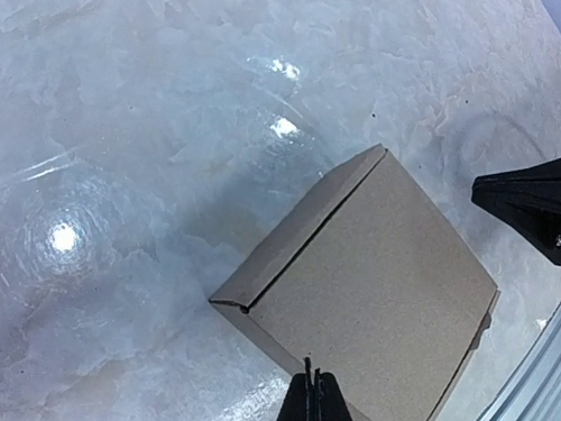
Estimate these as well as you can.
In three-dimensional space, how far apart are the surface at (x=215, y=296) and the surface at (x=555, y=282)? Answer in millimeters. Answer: 321 mm.
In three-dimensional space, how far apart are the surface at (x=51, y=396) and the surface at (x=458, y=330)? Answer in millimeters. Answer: 202 mm.
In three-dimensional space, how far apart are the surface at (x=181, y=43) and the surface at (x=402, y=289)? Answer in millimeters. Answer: 183 mm.
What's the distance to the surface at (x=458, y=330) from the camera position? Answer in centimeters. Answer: 17.4 cm.
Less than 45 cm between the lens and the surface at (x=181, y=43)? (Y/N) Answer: Y.
